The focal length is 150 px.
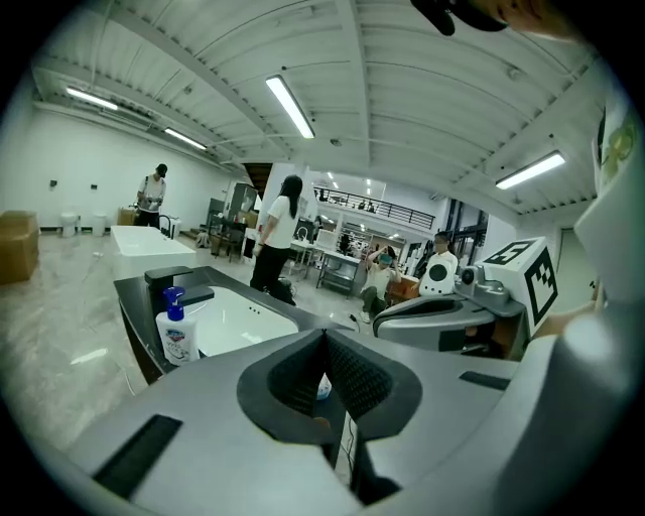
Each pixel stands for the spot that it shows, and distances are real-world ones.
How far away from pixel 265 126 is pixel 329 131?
1.30 metres

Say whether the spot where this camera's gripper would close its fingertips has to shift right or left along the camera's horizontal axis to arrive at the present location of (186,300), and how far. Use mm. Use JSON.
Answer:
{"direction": "left", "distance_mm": 313}

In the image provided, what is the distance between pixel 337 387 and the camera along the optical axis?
8.8 centimetres

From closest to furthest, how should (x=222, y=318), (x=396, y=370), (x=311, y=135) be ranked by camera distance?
(x=396, y=370) < (x=222, y=318) < (x=311, y=135)

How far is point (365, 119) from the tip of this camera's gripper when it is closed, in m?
2.64

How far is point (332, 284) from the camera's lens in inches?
130.41

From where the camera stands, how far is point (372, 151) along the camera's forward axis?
2698mm

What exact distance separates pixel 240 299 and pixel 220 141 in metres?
4.56

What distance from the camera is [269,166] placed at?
13.328 feet

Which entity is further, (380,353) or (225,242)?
(225,242)

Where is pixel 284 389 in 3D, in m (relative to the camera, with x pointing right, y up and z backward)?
(-0.020, -0.068, -0.063)

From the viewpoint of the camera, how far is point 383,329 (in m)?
0.11

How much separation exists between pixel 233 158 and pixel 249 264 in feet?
11.57

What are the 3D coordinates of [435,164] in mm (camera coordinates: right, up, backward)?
(2233, 1857, -2333)

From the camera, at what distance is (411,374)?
0.05 metres

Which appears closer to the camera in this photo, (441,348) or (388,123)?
(441,348)

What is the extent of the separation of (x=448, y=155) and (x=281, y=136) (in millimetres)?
3227

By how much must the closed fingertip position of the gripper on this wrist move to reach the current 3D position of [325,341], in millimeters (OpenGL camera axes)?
(-7, -6, 9)

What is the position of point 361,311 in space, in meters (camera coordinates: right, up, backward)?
(0.681, -0.960, -2.591)

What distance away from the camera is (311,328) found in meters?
0.56

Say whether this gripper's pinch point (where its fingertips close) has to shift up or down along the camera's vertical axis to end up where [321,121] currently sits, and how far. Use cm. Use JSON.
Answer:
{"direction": "up", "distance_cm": 244.2}

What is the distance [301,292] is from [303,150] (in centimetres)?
331.3

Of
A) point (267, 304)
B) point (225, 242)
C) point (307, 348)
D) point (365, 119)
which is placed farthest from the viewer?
point (225, 242)

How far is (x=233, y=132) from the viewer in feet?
8.85

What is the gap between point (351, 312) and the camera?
2481mm

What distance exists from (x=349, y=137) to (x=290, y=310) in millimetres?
3004

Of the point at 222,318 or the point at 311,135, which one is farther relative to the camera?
the point at 311,135
